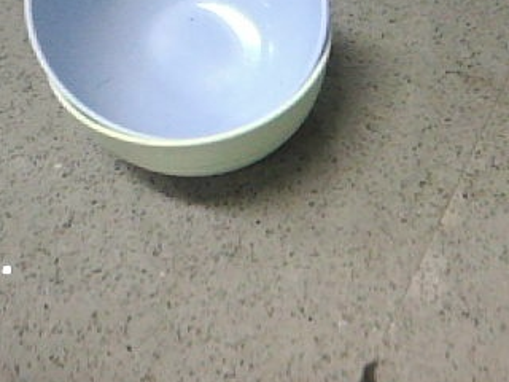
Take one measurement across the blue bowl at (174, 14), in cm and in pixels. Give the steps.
True size ≈ 13.2 cm
Endpoints: (26, 14), (328, 14)
Size in the image = 328 - 26 = 302 px
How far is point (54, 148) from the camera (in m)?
0.41
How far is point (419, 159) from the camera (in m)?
0.40
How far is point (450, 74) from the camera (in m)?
0.43
